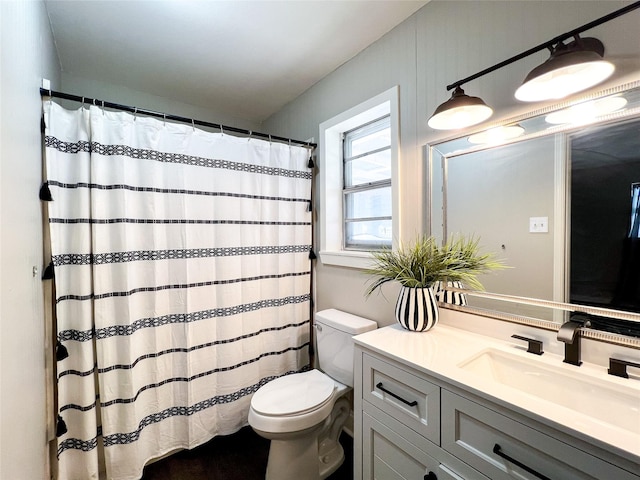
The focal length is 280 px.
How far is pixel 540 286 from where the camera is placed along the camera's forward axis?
3.59 ft

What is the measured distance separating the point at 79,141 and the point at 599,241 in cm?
224

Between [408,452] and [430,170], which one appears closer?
[408,452]

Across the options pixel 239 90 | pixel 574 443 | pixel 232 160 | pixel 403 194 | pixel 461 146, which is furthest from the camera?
pixel 239 90

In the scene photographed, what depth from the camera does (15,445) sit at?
2.71 ft

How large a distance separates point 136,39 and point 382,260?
195 cm

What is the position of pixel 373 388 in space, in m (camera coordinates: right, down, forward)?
(0.22, 0.61, 1.16)

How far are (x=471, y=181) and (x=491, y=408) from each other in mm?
931

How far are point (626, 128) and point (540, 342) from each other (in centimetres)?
76

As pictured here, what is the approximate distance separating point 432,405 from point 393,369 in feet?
0.56

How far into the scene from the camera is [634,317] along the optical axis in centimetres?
88

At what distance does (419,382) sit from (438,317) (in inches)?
18.8

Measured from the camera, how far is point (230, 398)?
1826 mm

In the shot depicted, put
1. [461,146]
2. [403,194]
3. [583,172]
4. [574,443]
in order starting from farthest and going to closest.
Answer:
1. [403,194]
2. [461,146]
3. [583,172]
4. [574,443]

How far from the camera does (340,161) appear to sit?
2172 mm

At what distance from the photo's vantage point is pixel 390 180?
1809 millimetres

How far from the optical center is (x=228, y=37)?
168 cm

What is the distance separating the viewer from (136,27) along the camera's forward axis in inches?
62.6

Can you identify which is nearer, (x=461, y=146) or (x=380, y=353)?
(x=380, y=353)

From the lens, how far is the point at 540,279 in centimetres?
110

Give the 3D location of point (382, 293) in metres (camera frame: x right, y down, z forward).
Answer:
(0.37, 0.31, 1.66)

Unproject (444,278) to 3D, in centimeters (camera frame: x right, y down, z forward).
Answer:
(58, 18, 132)

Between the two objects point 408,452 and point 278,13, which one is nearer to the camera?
point 408,452
